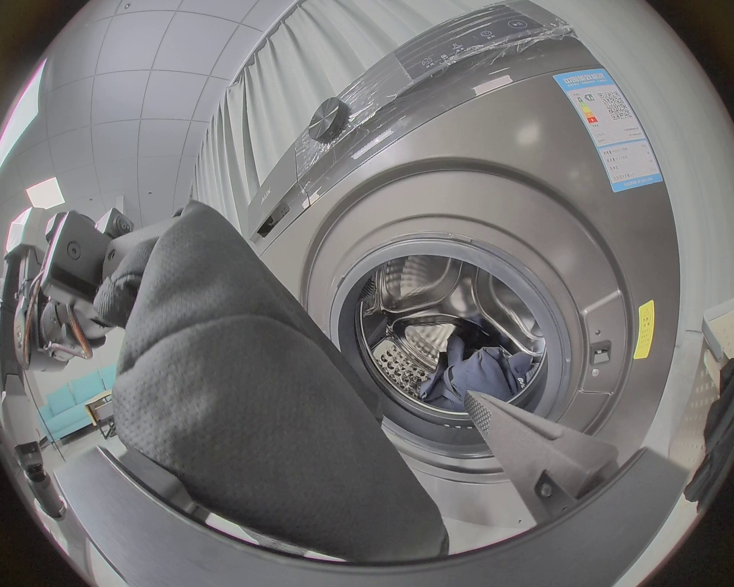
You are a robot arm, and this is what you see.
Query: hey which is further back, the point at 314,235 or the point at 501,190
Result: point at 314,235
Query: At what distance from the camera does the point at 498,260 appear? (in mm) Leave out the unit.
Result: 155
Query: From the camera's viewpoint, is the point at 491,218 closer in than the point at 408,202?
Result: yes
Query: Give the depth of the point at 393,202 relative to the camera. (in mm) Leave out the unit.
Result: 204
